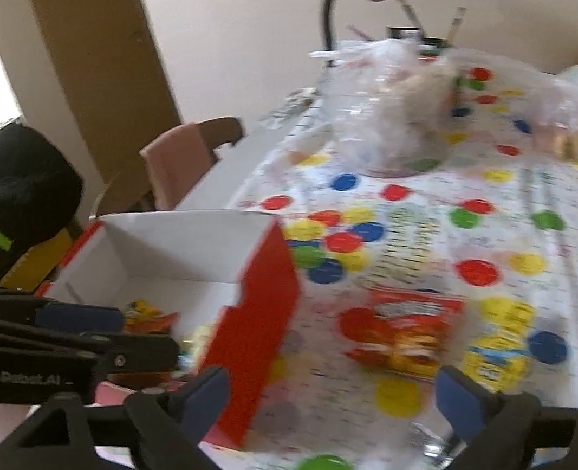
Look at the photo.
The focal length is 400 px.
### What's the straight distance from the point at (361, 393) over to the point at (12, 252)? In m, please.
Around 1.792 m.

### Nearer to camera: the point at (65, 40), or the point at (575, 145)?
The point at (575, 145).

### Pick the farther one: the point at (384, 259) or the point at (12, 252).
The point at (12, 252).

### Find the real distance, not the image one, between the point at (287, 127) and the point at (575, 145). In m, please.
Around 0.582 m.

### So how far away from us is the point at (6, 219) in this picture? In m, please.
Around 1.490 m.

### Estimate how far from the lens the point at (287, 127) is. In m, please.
Around 0.871 m.

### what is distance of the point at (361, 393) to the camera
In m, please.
Around 0.345 m.

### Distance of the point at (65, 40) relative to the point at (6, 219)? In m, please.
Around 1.070 m.

